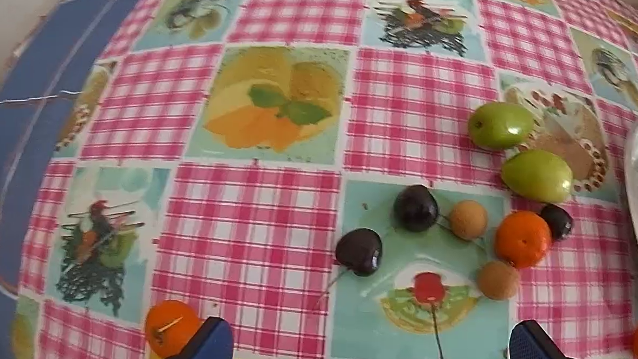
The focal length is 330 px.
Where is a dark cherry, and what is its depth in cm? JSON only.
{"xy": [358, 250], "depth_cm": 19.0}
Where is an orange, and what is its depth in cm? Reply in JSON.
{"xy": [524, 240], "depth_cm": 18.3}
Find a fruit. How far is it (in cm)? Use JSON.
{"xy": [536, 174], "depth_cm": 19.2}
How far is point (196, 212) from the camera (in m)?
0.217
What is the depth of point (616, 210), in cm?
21.5
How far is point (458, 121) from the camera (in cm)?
23.4
